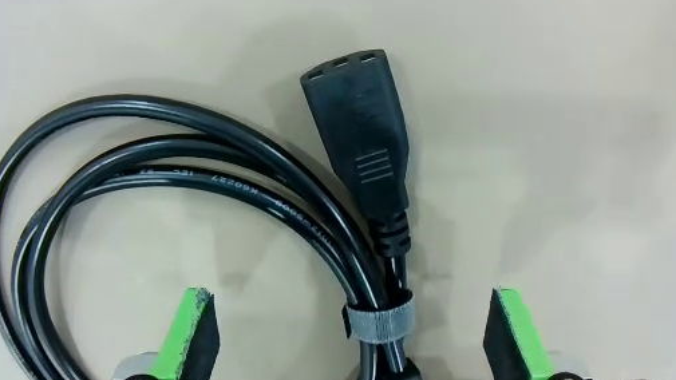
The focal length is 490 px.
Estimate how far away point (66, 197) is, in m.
0.140
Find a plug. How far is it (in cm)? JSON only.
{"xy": [351, 94], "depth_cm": 12.3}
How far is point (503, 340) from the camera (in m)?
0.117
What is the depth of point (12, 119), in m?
0.137
